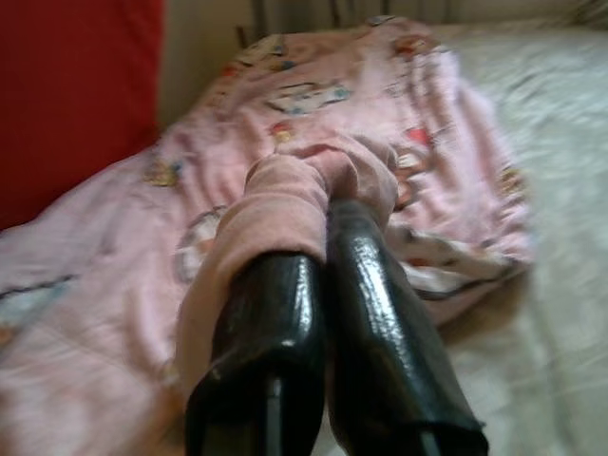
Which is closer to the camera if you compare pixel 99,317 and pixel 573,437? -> pixel 573,437
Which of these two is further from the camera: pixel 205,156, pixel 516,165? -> pixel 205,156
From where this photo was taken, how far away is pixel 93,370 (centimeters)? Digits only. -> 44.0
